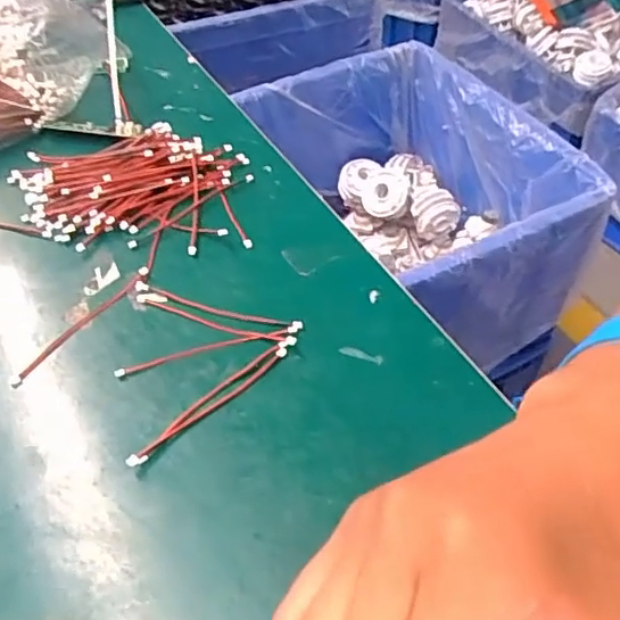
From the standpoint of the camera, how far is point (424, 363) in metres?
0.38

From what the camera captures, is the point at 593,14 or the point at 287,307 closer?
the point at 287,307

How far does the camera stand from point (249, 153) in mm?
514

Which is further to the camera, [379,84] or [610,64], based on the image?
[610,64]

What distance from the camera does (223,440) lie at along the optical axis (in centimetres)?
35.4

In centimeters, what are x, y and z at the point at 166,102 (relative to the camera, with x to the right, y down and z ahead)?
(-12.1, -17.5, 56.7)

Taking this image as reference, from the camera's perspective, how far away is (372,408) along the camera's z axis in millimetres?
364

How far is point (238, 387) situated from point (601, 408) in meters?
0.21

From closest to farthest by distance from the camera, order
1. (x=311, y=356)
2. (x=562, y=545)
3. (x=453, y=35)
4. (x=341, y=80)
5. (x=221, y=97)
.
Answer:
(x=562, y=545) < (x=311, y=356) < (x=221, y=97) < (x=341, y=80) < (x=453, y=35)

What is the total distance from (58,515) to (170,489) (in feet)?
0.18

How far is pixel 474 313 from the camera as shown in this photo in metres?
0.74

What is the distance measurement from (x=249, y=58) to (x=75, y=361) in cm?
80.9

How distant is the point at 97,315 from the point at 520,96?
4.232 ft

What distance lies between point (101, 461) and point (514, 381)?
689 millimetres

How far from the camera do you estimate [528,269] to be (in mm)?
739

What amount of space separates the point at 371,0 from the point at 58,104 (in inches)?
28.15

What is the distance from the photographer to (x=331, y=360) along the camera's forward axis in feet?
1.27

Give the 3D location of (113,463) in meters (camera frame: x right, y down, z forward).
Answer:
(-0.101, 0.079, 0.344)

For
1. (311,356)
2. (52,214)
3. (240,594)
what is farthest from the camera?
(52,214)

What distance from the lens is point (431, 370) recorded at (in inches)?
14.93

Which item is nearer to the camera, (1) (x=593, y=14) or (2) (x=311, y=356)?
(2) (x=311, y=356)

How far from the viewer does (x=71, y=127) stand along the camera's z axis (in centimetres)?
53.5

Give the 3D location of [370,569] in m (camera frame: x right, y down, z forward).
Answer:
(0.015, 0.063, 0.164)
